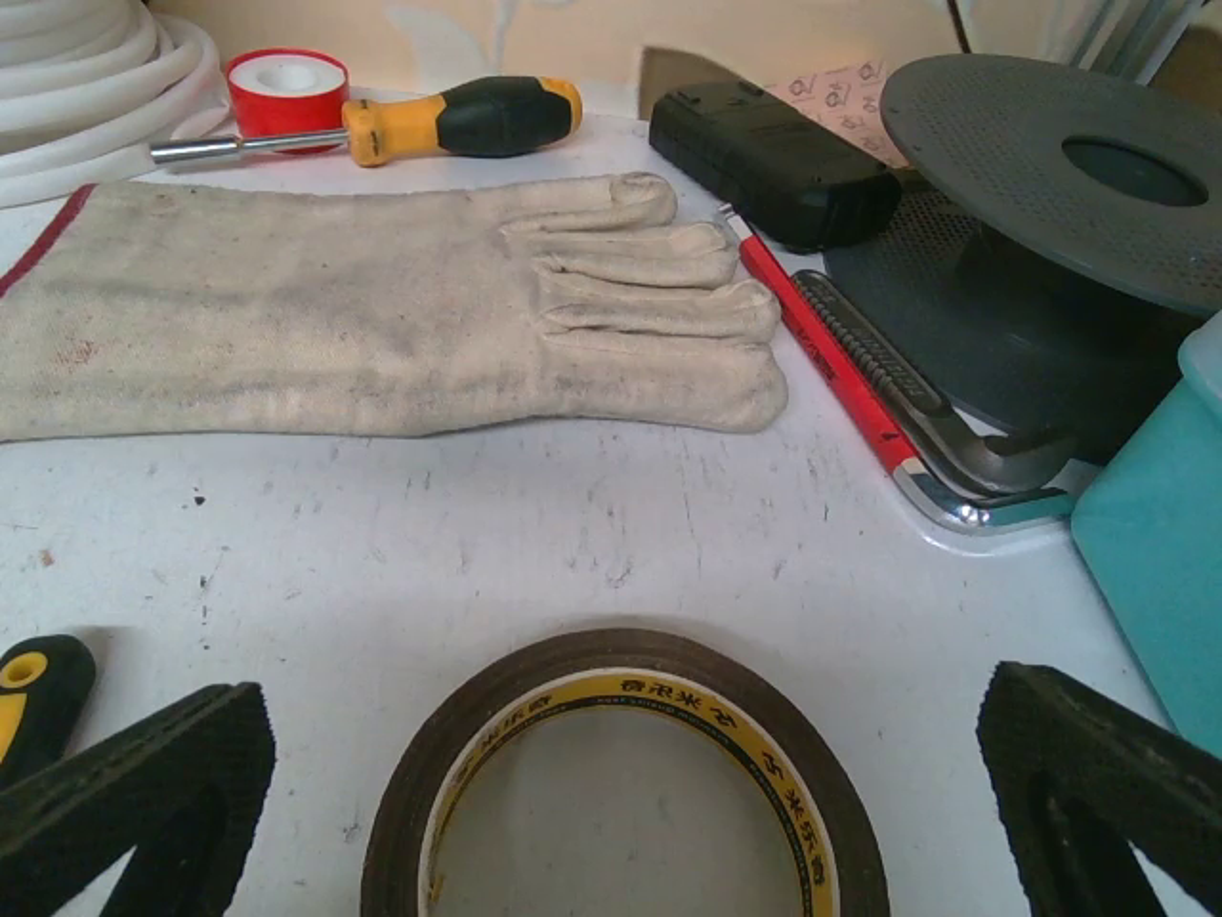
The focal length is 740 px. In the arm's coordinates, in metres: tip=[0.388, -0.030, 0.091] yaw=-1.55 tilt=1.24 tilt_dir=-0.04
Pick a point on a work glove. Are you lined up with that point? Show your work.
Work glove: pixel (382, 306)
Spot straight below the gripper: (550, 876)
Error right in the picture ≈ -0.065 m
Error up in the picture ≈ 0.152 m
Picture right, in the arm's axes = (cos(yaw), sin(yaw)) = (cos(-1.55), sin(-1.55)) = (0.021, -1.000)
Picture up, in the arm's axes = (-sin(yaw), cos(yaw)) = (1.000, 0.021)
Move = error right × picture right + error up × picture up = -0.065 × (0.021, -1.000) + 0.152 × (1.000, 0.021) = (0.151, 0.068) m
Target = tip + move = (0.388, -0.030) + (0.151, 0.068) = (0.539, 0.038) m
Distance to move = √(0.151² + 0.068²) = 0.166 m
Lined up (within 0.02 m)? 0.166 ≥ 0.02, so no
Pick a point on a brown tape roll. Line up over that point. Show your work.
Brown tape roll: pixel (573, 673)
Spot straight below the gripper: (550, 876)
Error right in the picture ≈ 0.001 m
Error up in the picture ≈ 0.036 m
Picture right, in the arm's axes = (cos(yaw), sin(yaw)) = (cos(-1.55), sin(-1.55)) = (0.021, -1.000)
Picture up, in the arm's axes = (-sin(yaw), cos(yaw)) = (1.000, 0.021)
Move = error right × picture right + error up × picture up = 0.001 × (0.021, -1.000) + 0.036 × (1.000, 0.021) = (0.036, 0.000) m
Target = tip + move = (0.388, -0.030) + (0.036, 0.000) = (0.424, -0.030) m
Distance to move = √(0.036² + 0.000²) = 0.036 m
Lined up before the move (within 0.02 m)? 0.036 ≥ 0.02, so no
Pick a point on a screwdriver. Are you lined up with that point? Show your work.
Screwdriver: pixel (459, 115)
Spot straight below the gripper: (550, 876)
Error right in the picture ≈ -0.062 m
Error up in the picture ≈ 0.288 m
Picture right, in the arm's axes = (cos(yaw), sin(yaw)) = (cos(-1.55), sin(-1.55)) = (0.021, -1.000)
Picture up, in the arm's axes = (-sin(yaw), cos(yaw)) = (1.000, 0.021)
Move = error right × picture right + error up × picture up = -0.062 × (0.021, -1.000) + 0.288 × (1.000, 0.021) = (0.287, 0.068) m
Target = tip + move = (0.388, -0.030) + (0.287, 0.068) = (0.675, 0.038) m
Distance to move = √(0.287² + 0.068²) = 0.295 m
Lined up (within 0.02 m)? 0.295 ≥ 0.02, so no
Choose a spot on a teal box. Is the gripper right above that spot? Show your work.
Teal box: pixel (1165, 554)
Spot straight below the gripper: (550, 876)
Error right in the picture ≈ 0.156 m
Error up in the picture ≈ 0.075 m
Picture right, in the arm's axes = (cos(yaw), sin(yaw)) = (cos(-1.55), sin(-1.55)) = (0.021, -1.000)
Picture up, in the arm's axes = (-sin(yaw), cos(yaw)) = (1.000, 0.021)
Move = error right × picture right + error up × picture up = 0.156 × (0.021, -1.000) + 0.075 × (1.000, 0.021) = (0.078, -0.154) m
Target = tip + move = (0.388, -0.030) + (0.078, -0.154) = (0.466, -0.184) m
Distance to move = √(0.078² + (-0.154)²) = 0.173 m
Lined up (within 0.02 m)? 0.173 ≥ 0.02, so no
